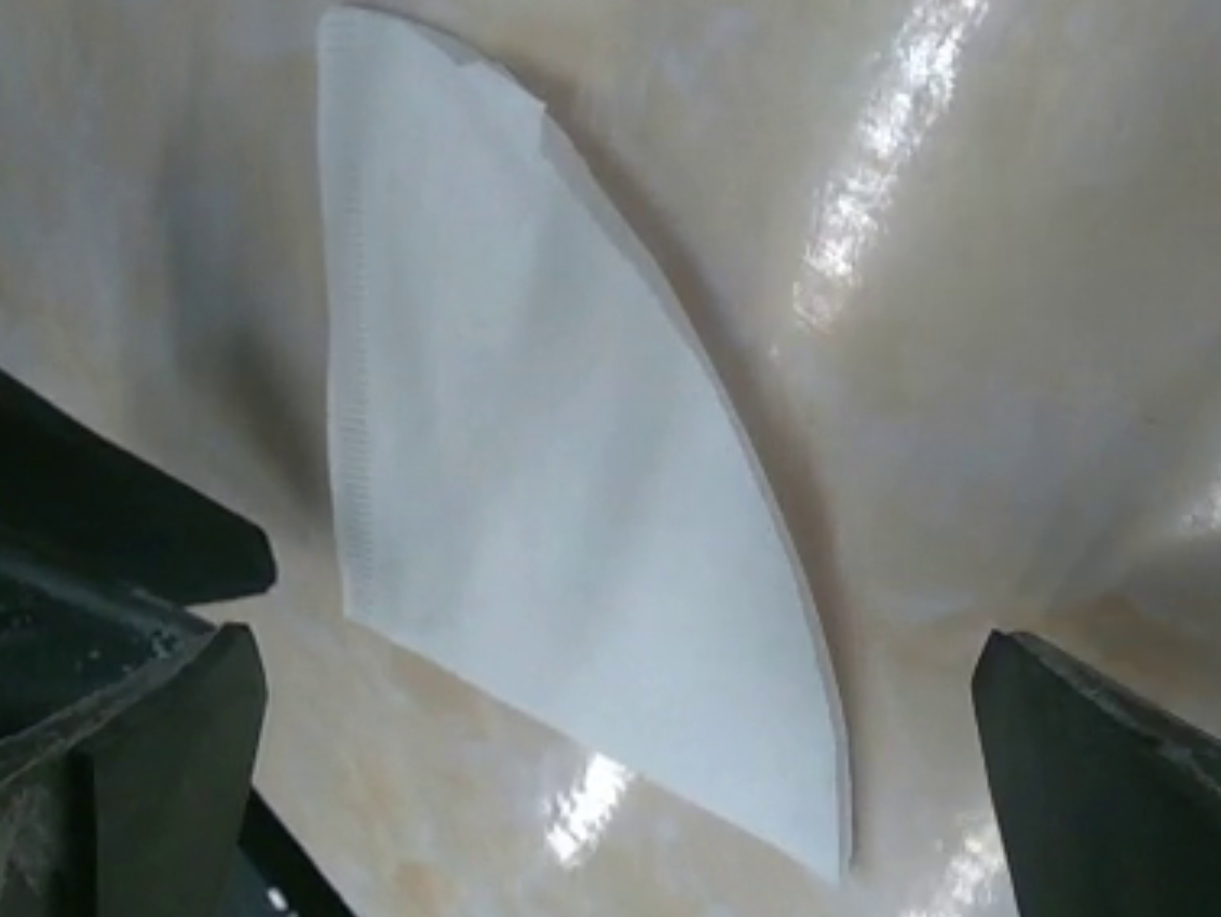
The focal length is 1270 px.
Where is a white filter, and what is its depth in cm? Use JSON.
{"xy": [561, 526], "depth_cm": 20.8}
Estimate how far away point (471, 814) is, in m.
0.248
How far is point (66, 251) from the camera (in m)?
0.301
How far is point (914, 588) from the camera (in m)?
0.165
